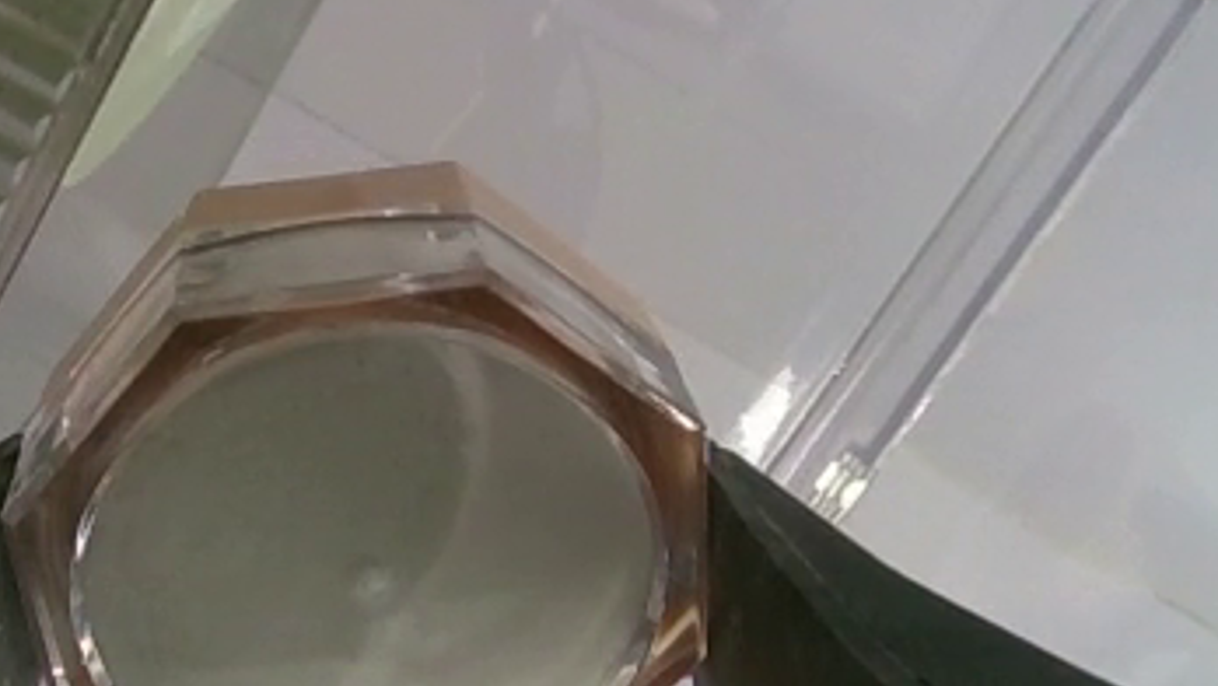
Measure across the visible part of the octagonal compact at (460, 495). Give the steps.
Real span ~ 6.3 cm
Opposite edges: (17, 547), (705, 467)
Span in the image = sqrt((705 - 17)**2 + (547 - 467)**2) = 693 px
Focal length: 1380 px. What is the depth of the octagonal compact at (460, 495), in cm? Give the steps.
Distance = focal length * real span / span in the image = 1380 * 6.3 / 693 = 12.5 cm
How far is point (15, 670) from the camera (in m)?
0.120
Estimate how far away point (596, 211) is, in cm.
32.3
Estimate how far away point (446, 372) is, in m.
0.135
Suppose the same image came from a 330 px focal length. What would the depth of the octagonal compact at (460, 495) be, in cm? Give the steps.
Distance = focal length * real span / span in the image = 330 * 6.3 / 693 = 3.0 cm
